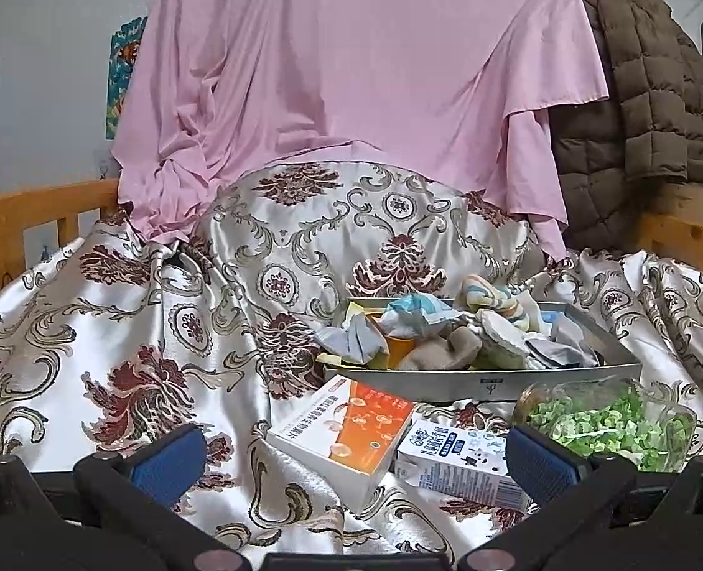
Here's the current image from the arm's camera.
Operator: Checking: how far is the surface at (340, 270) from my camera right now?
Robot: about 0.720 m
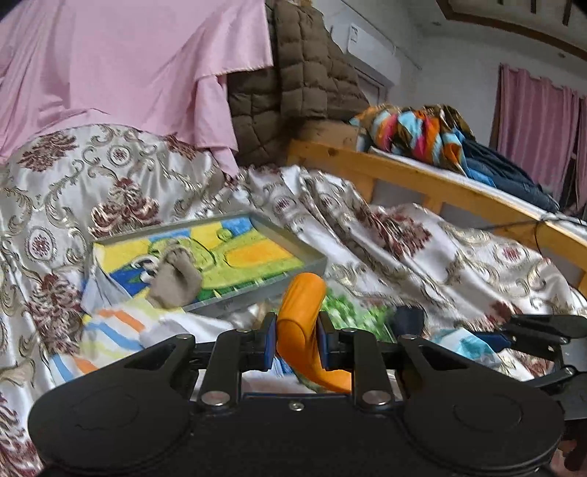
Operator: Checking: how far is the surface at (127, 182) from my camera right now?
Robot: about 0.481 m
